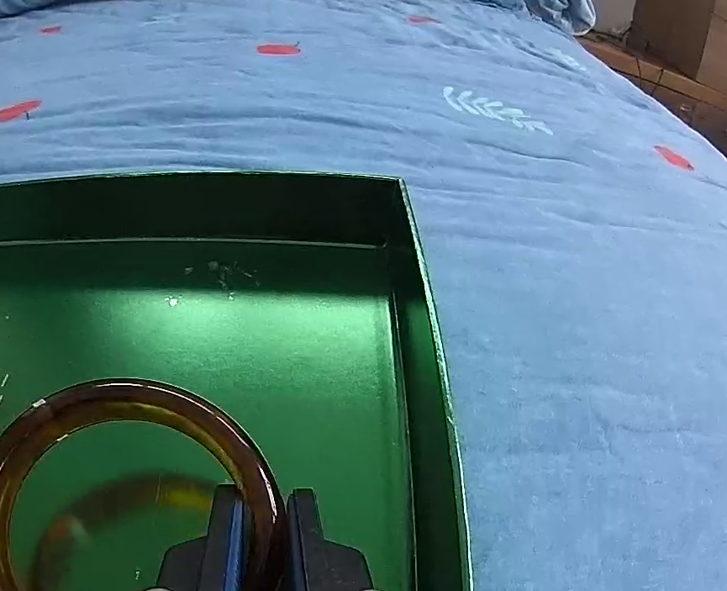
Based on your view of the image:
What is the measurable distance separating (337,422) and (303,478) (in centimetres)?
2.2

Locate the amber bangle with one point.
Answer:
(18, 466)

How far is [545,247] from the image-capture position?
0.244m

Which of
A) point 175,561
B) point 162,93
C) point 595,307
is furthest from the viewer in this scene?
point 162,93

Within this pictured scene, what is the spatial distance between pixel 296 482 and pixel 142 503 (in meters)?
0.043

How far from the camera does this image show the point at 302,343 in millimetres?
174

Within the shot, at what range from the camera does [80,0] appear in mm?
824

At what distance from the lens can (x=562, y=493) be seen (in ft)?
0.466

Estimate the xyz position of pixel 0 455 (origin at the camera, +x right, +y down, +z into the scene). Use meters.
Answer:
(-0.088, 0.038, 0.100)

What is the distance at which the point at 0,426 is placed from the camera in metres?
0.130

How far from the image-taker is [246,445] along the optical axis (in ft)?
0.382

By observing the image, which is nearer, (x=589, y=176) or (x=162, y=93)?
(x=589, y=176)

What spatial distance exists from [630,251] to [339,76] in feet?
0.887

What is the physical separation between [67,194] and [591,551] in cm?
23.1

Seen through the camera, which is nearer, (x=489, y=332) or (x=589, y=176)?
(x=489, y=332)

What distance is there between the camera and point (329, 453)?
0.469 ft

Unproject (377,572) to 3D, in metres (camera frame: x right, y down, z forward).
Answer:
(0.006, 0.069, 0.117)

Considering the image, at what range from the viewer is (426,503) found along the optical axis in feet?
0.397
